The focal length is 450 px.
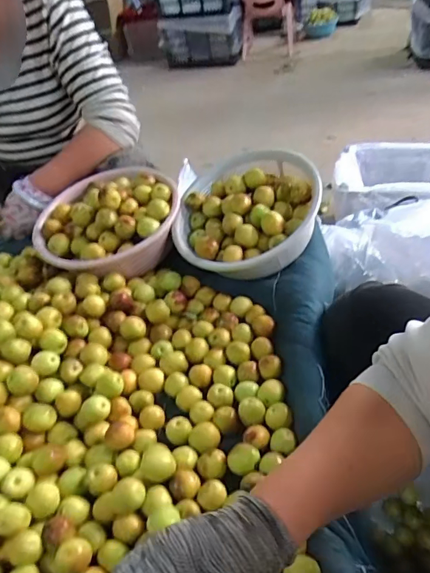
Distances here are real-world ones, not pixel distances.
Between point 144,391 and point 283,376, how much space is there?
18.8 cm

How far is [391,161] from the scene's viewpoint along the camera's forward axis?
1.342m

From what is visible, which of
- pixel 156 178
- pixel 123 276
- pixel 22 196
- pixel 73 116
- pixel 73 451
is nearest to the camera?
pixel 73 451

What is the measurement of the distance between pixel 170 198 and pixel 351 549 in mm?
597

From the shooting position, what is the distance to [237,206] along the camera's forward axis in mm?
731

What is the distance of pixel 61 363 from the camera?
631 mm

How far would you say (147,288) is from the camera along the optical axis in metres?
0.733

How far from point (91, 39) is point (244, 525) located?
0.997 metres

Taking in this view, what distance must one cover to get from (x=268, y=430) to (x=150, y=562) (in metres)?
0.279

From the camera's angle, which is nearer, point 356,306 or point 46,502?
point 46,502

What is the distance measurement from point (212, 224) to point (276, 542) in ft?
1.784

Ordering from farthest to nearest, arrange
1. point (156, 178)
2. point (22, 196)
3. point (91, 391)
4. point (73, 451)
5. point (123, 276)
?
1. point (22, 196)
2. point (156, 178)
3. point (123, 276)
4. point (91, 391)
5. point (73, 451)

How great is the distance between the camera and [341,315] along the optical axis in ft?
1.971

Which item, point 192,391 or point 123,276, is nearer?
point 192,391

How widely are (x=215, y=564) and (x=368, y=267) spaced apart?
705mm

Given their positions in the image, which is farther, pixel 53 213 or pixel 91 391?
pixel 53 213

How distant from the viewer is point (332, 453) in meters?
0.327

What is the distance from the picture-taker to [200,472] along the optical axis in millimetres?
495

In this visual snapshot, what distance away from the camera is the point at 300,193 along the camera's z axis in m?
0.712

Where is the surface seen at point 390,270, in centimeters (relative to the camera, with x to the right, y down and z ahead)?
(34.3, -3.1, 84.5)

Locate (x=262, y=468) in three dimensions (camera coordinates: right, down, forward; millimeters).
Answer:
(54, 206, 486)

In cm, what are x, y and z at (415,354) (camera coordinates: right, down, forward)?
(16.8, 5.7, 35.5)

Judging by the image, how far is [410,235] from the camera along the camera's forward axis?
0.810 m
